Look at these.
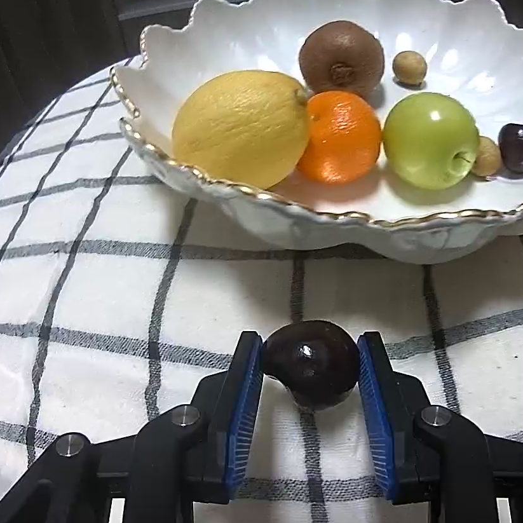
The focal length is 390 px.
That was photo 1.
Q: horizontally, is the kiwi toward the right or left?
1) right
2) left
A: 1
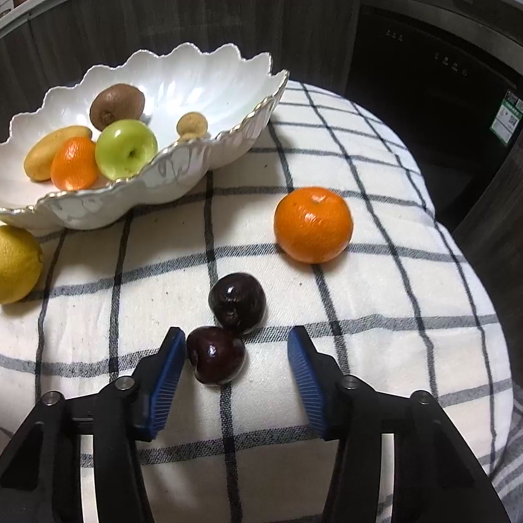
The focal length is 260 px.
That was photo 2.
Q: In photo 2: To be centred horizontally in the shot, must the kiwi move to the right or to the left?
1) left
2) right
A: 2
